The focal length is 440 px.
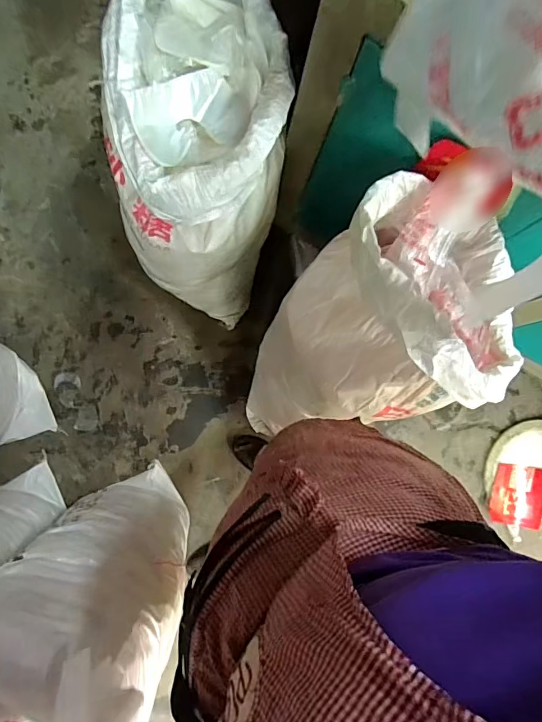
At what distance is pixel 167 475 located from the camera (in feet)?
3.688

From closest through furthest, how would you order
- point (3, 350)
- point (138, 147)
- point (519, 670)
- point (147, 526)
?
point (519, 670)
point (138, 147)
point (147, 526)
point (3, 350)

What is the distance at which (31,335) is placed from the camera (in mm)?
1131

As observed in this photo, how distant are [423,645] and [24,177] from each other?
1329 mm

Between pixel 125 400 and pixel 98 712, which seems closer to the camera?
pixel 98 712

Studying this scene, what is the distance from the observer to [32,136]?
118.1 cm

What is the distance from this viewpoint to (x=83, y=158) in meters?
1.189

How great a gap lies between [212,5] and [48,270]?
70.2 centimetres

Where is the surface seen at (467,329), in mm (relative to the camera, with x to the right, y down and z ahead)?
(292, -41, 676)

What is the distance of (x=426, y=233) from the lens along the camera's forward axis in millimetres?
646

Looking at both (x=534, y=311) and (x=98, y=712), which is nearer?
(x=98, y=712)

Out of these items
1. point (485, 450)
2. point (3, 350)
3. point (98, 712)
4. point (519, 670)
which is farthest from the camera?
point (485, 450)

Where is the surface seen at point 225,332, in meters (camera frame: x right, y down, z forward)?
(-0.121, -0.062, 1.176)

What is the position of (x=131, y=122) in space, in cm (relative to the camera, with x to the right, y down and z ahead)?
(-19.9, -32.9, 67.4)

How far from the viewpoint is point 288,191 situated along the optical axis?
3.019ft

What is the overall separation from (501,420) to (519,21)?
1065 mm

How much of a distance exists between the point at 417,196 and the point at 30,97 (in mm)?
1053

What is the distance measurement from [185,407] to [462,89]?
35.95 inches

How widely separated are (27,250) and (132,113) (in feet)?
2.113

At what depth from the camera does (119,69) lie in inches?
26.52

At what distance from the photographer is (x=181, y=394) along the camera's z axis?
116.0 cm

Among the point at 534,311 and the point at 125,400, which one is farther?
the point at 125,400

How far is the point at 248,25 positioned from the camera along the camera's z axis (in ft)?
2.376
